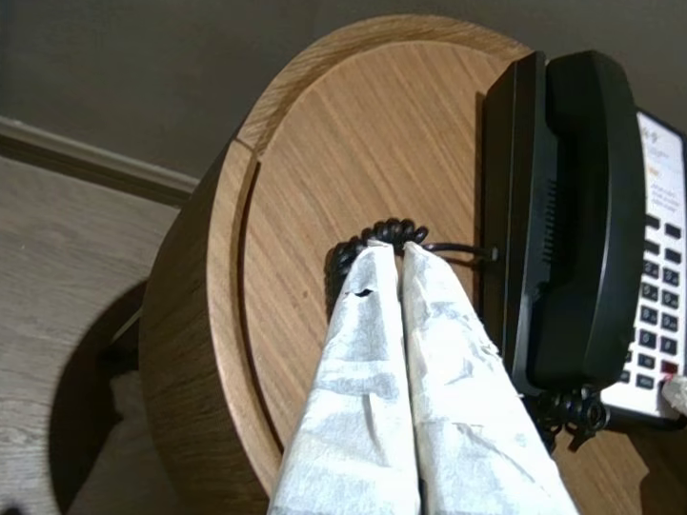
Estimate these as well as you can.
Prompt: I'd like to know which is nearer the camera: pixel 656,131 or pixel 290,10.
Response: pixel 656,131

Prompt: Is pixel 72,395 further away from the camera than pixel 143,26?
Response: Yes

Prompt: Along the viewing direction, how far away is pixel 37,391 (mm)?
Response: 792

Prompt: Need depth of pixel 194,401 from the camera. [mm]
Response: 311

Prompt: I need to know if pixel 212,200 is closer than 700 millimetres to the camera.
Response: Yes

